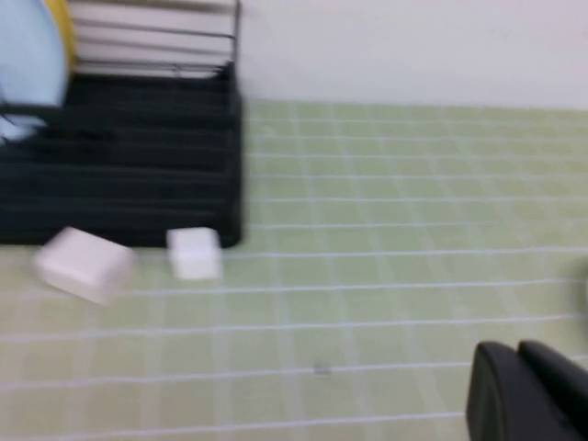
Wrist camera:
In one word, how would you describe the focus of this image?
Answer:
Blurry
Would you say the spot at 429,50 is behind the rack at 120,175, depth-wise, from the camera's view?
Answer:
yes
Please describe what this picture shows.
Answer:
A blurry view shows two small pale blocks on a green surface with a grid of pale lines, beside a black slatted rack-like object, with a dark gripper at the lower right.
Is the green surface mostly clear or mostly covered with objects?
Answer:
Mostly clear
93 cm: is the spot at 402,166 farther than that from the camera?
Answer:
no
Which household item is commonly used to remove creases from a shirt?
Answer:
A clothes iron
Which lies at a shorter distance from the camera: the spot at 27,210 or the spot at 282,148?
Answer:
the spot at 27,210
